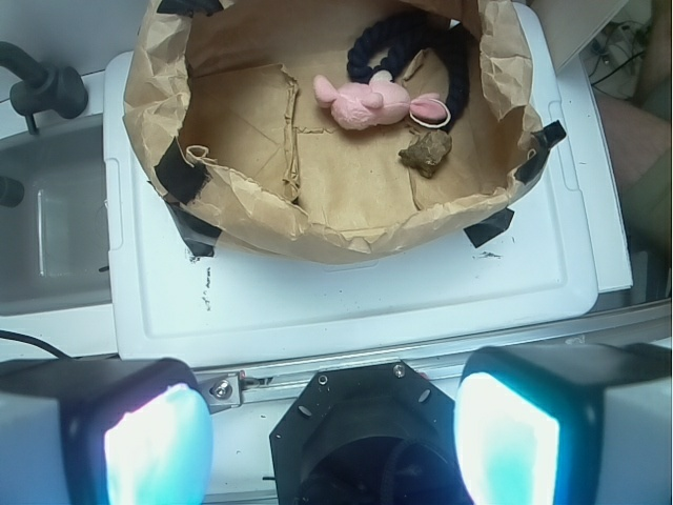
[request] quick q: the paper bag at [317, 225] under 40 centimeters from the cam? (Y/N)
[reply] Y
[request] Give the depth of the rock at [426, 153] relative to the camera. (Unit: centimetres)
[reply] It's about 26.6 centimeters away.
[request] Quick one: depth of the white desk at [347, 300], in centimetres?
[reply] It's roughly 28.4 centimeters from the lens.
[request] Note to self: check how much farther the point at [60, 69] is from the camera than the point at [137, 58]. (Unit: centimetres)
[reply] Roughly 10.5 centimeters.
